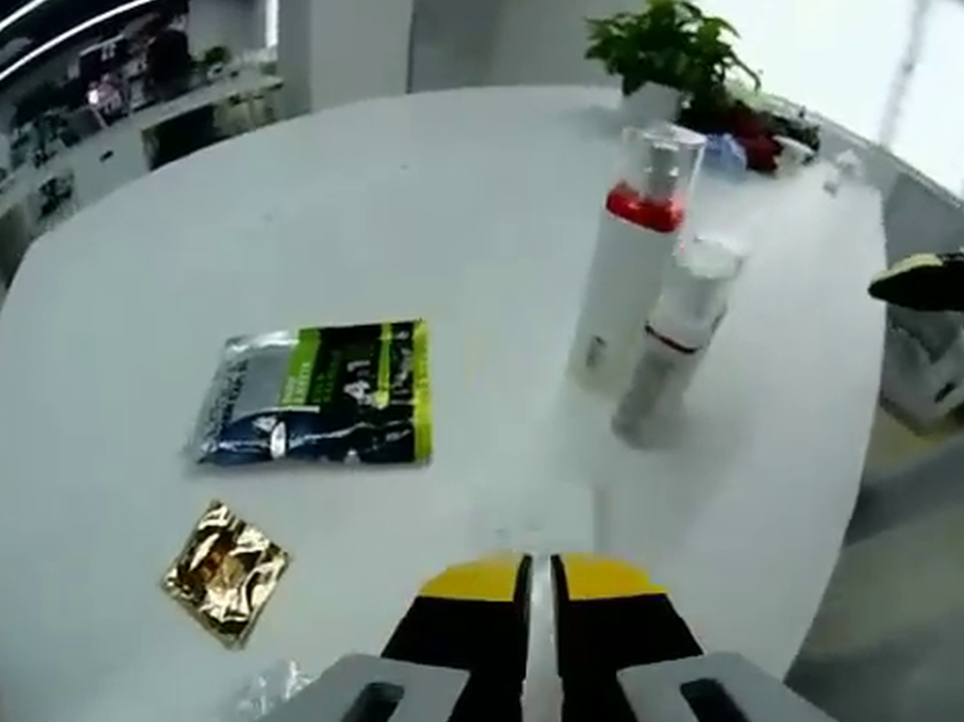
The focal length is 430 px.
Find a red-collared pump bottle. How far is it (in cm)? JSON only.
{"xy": [641, 217], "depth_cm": 14.3}
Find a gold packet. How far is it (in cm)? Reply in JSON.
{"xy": [228, 569], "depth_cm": 13.3}
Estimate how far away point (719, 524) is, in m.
0.165
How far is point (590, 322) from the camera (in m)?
0.184
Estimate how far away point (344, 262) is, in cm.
22.1
